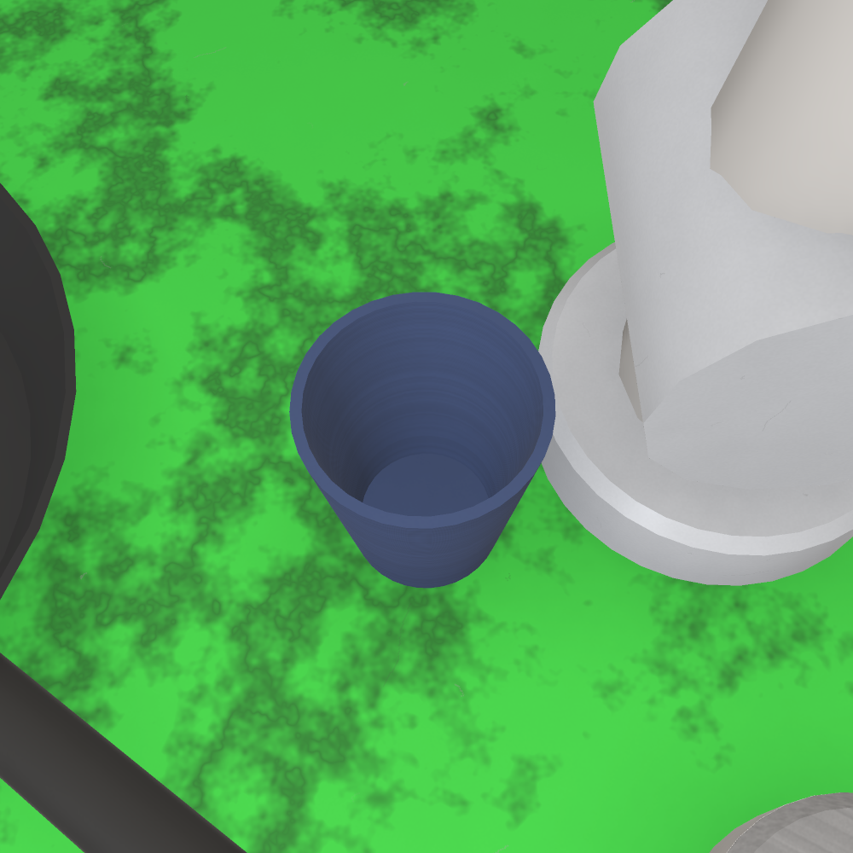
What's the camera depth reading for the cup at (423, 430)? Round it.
Looks like 32 centimeters.

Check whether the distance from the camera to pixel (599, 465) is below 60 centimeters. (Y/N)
Y

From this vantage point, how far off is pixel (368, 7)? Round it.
Roughly 43 centimeters.

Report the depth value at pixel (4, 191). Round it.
Somewhere near 33 centimeters.

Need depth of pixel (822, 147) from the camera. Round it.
The camera is 19 centimeters from pixel (822, 147).

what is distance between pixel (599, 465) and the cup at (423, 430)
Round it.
roughly 6 centimeters

